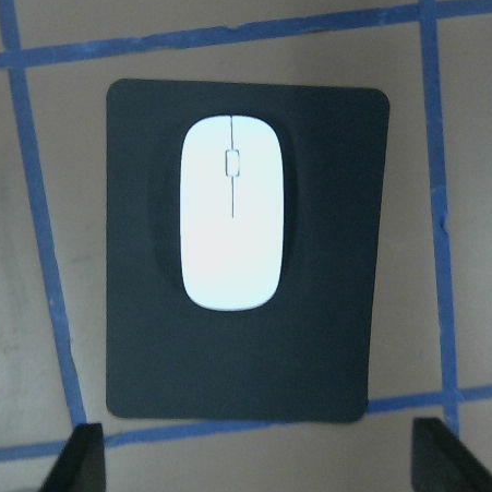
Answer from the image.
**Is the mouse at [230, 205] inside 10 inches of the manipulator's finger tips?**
yes

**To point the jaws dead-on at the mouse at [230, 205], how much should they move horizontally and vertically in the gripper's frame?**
left by 0.2 inches, then up by 2.8 inches

